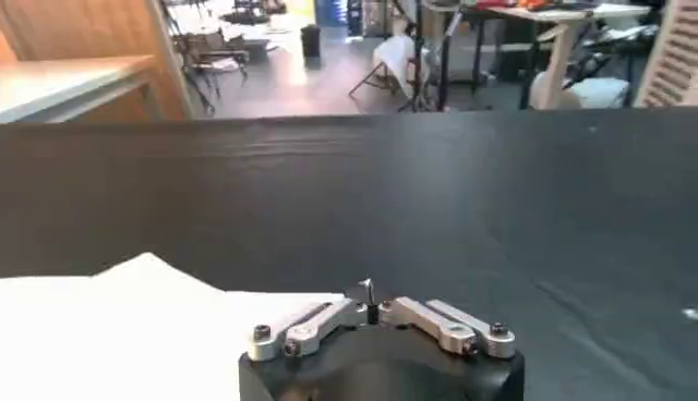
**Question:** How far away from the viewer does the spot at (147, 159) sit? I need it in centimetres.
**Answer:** That's 42.1 centimetres.

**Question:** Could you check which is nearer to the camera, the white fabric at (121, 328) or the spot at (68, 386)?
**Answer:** Closer: the spot at (68, 386)

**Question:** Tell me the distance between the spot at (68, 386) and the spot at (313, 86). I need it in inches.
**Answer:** About 148.6 inches, straight-line.

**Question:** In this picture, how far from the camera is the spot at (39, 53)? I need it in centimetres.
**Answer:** Its depth is about 121.6 centimetres.

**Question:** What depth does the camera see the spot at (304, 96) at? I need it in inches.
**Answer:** Somewhere near 135.6 inches.

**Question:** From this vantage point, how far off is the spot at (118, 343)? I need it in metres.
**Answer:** I'd say 0.206 metres.

